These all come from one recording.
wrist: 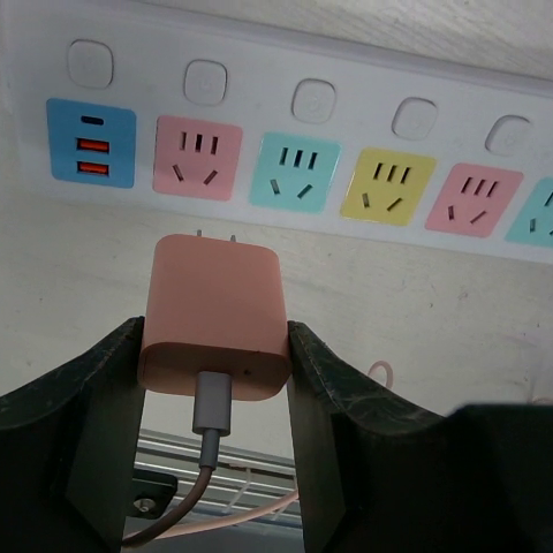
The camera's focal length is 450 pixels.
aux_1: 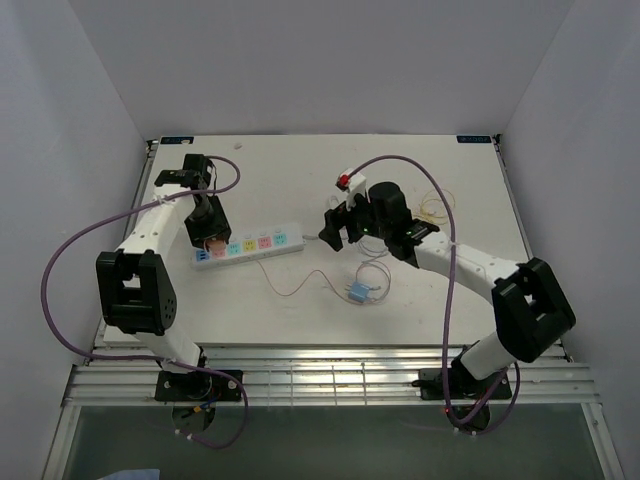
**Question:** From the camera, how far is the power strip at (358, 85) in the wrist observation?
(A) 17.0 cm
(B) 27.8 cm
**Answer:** A

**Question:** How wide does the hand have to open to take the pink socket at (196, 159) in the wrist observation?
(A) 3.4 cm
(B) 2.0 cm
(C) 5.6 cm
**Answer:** A

